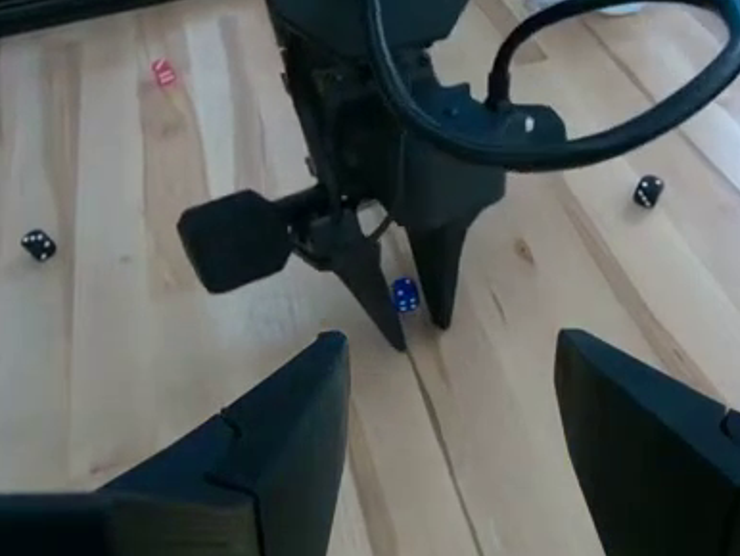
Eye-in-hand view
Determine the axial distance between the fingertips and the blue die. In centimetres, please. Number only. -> 22.5
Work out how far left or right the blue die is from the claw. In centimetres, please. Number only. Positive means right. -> -1.1
